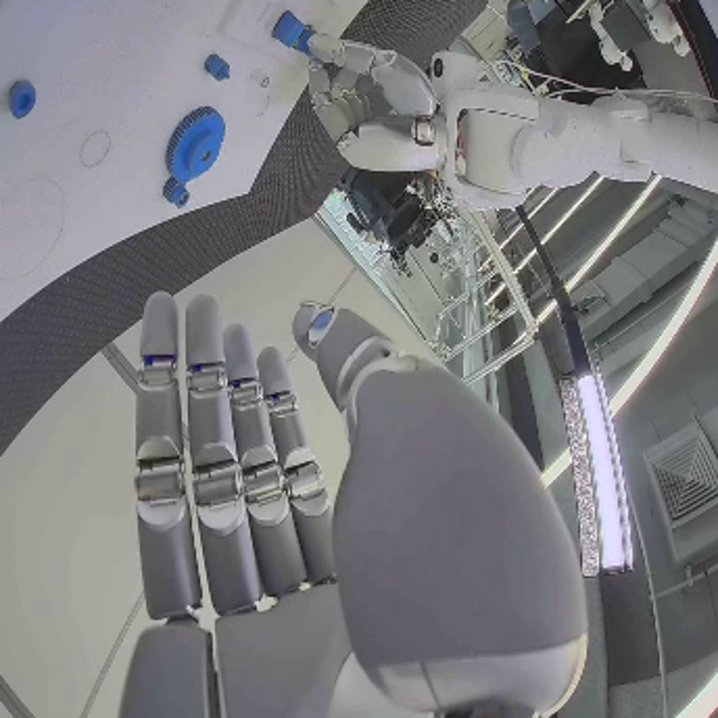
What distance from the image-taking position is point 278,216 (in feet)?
1.907

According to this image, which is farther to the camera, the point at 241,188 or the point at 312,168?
the point at 312,168

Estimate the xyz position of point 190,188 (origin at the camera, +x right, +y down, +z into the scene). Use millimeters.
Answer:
(-181, -156, 262)

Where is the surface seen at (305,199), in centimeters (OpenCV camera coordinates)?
(-12.9, -31.8, 65.7)

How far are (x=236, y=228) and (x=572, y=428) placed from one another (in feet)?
2.364

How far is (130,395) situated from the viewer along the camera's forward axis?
2.952 ft

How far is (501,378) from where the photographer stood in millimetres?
2140

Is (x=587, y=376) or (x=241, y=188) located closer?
(x=241, y=188)

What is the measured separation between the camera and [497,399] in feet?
6.342

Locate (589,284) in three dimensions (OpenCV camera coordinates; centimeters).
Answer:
(243.7, -72.8, 239.8)

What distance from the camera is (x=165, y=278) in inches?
13.43

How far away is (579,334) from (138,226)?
80.2 centimetres

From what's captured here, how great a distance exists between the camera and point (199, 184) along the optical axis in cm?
27.1

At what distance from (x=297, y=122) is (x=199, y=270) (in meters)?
0.242

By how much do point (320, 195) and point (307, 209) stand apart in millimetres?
47

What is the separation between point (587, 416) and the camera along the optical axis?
473mm

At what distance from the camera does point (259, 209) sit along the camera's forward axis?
472 mm

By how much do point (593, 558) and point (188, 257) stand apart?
78.8 cm

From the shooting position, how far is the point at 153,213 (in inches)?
9.14

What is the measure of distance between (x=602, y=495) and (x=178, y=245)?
0.775 m
